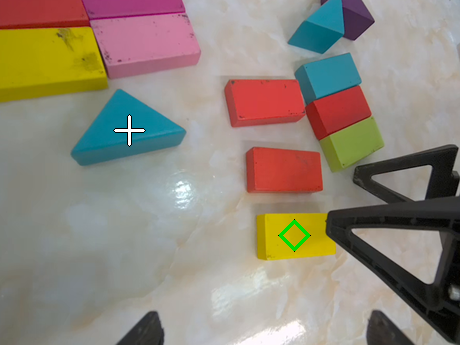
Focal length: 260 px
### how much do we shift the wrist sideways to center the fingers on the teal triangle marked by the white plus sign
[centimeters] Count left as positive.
7.2

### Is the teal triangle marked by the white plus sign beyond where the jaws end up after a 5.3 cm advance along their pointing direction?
yep

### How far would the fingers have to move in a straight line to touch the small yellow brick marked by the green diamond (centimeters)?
9.6

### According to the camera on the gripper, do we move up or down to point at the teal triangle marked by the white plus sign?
up

